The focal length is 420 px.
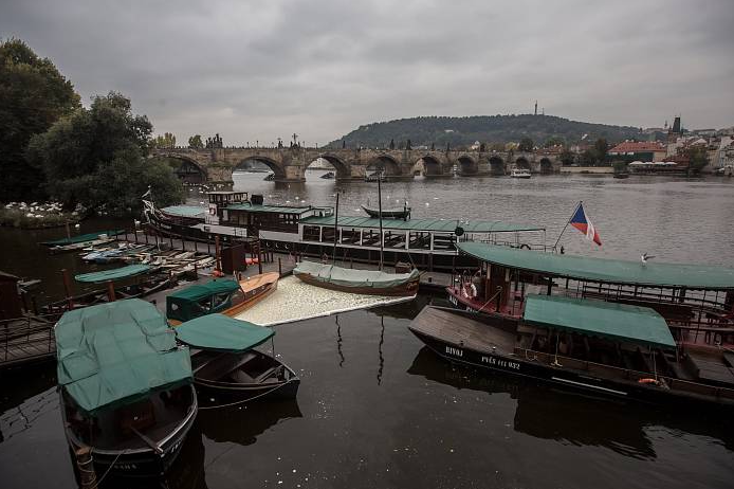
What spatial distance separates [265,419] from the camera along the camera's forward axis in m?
15.2

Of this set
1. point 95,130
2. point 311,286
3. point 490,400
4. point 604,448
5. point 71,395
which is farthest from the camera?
point 95,130

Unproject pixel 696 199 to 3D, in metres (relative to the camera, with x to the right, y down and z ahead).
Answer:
(62.95, -8.55, 79.16)

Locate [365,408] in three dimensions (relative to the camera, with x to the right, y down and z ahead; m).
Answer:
(-0.06, 6.23, 15.79)

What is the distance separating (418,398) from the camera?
54.4ft

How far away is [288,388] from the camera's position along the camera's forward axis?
1547 cm

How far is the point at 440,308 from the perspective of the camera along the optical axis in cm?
2123

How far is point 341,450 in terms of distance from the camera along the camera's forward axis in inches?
532

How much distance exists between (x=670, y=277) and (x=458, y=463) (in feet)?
43.0

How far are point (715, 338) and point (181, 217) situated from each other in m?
43.3

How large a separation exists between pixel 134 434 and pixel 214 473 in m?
2.63

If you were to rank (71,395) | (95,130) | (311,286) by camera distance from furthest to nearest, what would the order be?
(95,130) > (311,286) > (71,395)

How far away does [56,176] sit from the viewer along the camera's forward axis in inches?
2220

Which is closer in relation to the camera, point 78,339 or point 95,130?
point 78,339

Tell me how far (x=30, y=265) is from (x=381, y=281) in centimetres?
3089

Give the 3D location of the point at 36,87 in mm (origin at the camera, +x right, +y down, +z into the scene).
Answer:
(-52689, -25007, 66372)

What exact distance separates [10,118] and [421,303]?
228 ft

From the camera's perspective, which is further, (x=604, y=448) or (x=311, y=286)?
(x=311, y=286)

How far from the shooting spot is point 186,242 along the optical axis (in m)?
40.7

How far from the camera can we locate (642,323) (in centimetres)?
1577

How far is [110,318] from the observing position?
15528mm

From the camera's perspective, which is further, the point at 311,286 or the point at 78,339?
the point at 311,286

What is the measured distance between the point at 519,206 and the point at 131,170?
6179 cm
